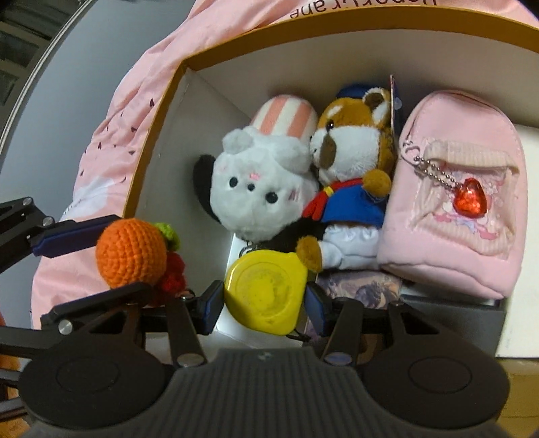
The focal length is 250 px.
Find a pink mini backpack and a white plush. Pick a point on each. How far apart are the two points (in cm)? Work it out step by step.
Pink mini backpack: pixel (459, 148), depth ≈ 9.8 cm
White plush: pixel (266, 169), depth ≈ 15.2 cm
Offset across the image ≈ 10.1 cm
Depth offset = 15.2 − 9.8 = 5.4 cm
Total distance = √(offset across the image² + depth offset²) = √(10.1² + 5.4²) = 11.5 cm
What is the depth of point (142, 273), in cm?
11.1
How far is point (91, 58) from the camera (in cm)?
82.3
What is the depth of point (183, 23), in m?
0.362
